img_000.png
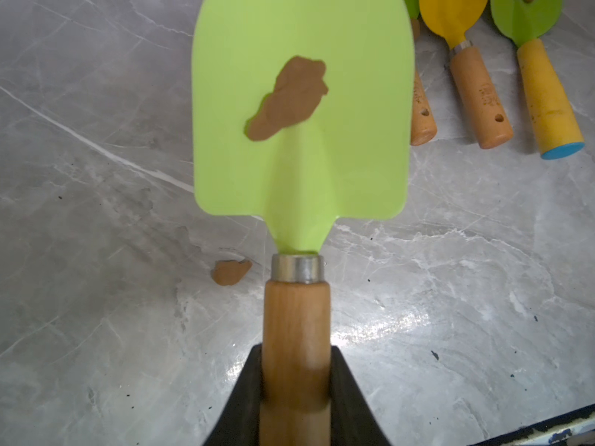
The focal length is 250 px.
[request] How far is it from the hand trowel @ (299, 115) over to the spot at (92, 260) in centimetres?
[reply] Approximately 20.3 cm.
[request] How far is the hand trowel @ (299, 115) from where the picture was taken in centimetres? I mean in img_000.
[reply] Maybe 8.6 cm.
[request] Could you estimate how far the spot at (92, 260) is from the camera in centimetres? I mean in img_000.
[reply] Maybe 19.2 cm.
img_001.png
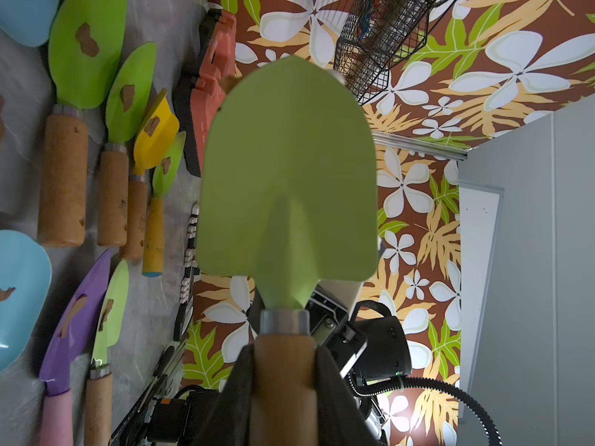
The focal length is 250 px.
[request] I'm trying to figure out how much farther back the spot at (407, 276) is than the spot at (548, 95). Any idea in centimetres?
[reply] Around 22.3 cm deeper.
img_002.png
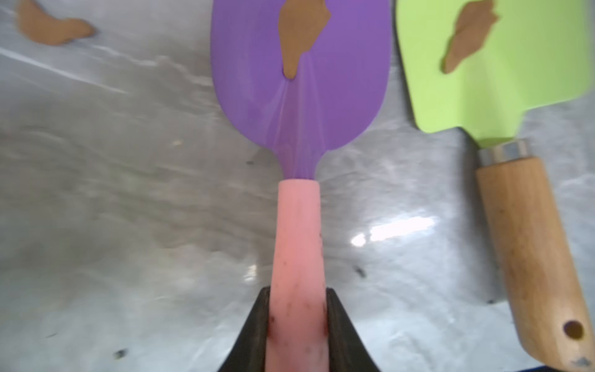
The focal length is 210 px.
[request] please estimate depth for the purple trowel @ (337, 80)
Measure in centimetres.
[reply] I'd estimate 9.8 cm.
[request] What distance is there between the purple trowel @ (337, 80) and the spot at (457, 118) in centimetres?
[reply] Roughly 6.1 cm.
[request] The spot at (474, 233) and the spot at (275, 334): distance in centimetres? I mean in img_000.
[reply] The distance is about 22.4 cm.
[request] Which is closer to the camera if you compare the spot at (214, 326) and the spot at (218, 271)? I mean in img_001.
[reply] The spot at (218, 271) sits closer.
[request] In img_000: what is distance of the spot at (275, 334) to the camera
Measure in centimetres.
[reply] 7.4 cm, roughly.
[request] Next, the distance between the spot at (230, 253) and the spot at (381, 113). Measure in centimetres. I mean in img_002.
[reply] 10.8 cm
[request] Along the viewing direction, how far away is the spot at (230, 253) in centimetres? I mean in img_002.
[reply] Depth: 11.7 cm.
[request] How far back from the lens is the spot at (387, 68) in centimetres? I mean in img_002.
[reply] Depth: 9.9 cm.
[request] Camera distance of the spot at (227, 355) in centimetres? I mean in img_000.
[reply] The camera is 19.9 cm from the spot at (227, 355).
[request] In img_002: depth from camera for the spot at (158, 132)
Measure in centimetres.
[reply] It's roughly 11.2 cm from the lens.
